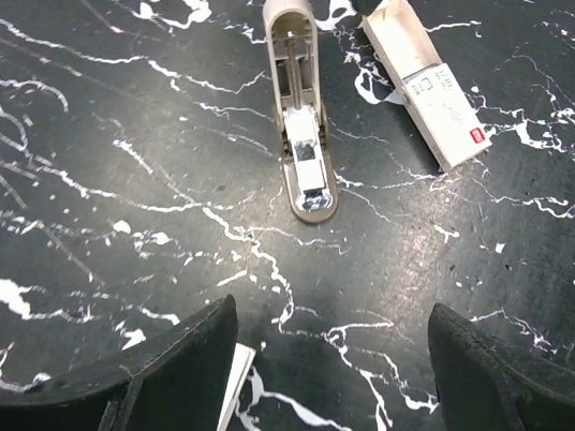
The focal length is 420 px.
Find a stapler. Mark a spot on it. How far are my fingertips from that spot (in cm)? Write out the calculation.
Where the fingertips would meet: pixel (330, 313), depth ≈ 14.9 cm
Stapler: pixel (290, 20), depth ≈ 17.7 cm
Forward = object depth − fingertip depth = 17.7 − 14.9 = 2.8 cm
Right of the fingertips ≈ -1.7 cm
Down from the fingertips ≈ -12.1 cm
Distance = √(forward² + right² + down²) = √(2.8² + (-1.7)² + (-12.1)²) = 12.5 cm
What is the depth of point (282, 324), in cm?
23.7
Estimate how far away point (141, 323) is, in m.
0.229
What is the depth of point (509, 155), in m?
0.257
